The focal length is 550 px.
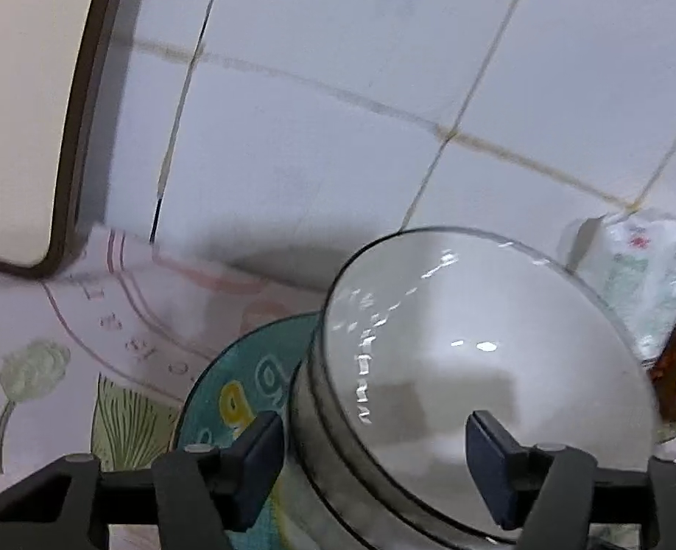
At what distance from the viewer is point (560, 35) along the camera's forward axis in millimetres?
274

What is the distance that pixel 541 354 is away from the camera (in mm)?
200

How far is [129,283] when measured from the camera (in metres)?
0.302

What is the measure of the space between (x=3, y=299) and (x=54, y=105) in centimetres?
10.5

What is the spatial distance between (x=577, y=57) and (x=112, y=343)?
30.1 centimetres

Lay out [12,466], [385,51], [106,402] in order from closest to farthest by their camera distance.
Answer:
[12,466], [106,402], [385,51]

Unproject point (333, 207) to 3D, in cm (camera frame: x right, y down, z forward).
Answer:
(-0.3, -4.1, 33.7)

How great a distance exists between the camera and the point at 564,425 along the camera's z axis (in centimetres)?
18.8

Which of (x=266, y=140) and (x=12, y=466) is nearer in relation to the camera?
(x=12, y=466)

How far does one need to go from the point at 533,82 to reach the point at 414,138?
0.078 metres

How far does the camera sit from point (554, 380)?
0.196 meters

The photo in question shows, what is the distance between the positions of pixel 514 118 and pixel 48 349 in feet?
0.934

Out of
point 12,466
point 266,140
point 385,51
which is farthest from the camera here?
point 266,140

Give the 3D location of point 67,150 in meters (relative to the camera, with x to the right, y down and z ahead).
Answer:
(-0.136, -0.064, 0.250)

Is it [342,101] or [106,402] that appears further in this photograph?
[342,101]

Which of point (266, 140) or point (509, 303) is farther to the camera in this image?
point (266, 140)

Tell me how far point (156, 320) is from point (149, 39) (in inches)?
6.02

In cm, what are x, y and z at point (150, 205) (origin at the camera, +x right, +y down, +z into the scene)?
(-11.7, -4.4, 32.9)

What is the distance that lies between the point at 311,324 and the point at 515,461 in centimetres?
16.5

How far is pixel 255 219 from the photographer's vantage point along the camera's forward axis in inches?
13.35

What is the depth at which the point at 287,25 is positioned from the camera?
27.0cm

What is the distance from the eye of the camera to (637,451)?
0.161m

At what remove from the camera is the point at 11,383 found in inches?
8.80
